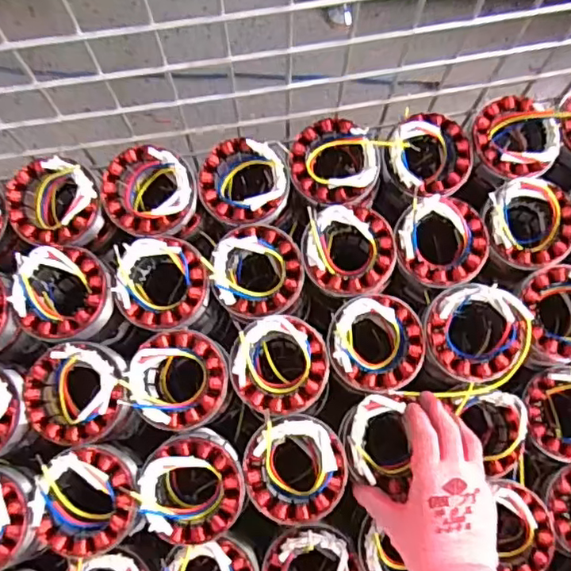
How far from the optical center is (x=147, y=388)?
0.510 meters

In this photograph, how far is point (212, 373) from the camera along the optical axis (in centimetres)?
50.4

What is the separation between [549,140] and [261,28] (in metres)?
0.713

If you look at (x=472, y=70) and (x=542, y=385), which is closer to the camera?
(x=542, y=385)

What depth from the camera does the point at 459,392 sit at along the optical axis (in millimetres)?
547

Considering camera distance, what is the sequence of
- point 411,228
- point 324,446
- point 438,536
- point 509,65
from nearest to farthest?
point 438,536
point 324,446
point 411,228
point 509,65

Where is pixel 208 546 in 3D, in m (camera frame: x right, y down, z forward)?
(-0.065, 0.219, 0.489)

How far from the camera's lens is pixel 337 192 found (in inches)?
21.54

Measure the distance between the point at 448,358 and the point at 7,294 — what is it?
15.56 inches

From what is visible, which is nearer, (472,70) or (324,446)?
(324,446)

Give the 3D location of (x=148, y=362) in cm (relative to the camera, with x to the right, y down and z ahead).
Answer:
(-12.0, 6.8, 50.5)

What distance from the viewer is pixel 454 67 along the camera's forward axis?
110.6cm

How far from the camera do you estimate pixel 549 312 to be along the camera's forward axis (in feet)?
2.025

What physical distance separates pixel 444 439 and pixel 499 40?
907 millimetres

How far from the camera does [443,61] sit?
1.104m

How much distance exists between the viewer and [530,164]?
563 mm

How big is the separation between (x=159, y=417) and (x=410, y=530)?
0.727 ft

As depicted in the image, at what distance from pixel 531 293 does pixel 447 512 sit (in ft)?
0.709

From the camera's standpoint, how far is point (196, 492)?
0.580 meters

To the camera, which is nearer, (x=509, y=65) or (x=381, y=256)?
(x=381, y=256)

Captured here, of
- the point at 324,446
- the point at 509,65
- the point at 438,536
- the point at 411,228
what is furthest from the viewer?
the point at 509,65

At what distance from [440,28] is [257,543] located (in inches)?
38.60

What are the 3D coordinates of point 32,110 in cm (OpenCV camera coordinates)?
(-47.7, -33.1, 107.5)
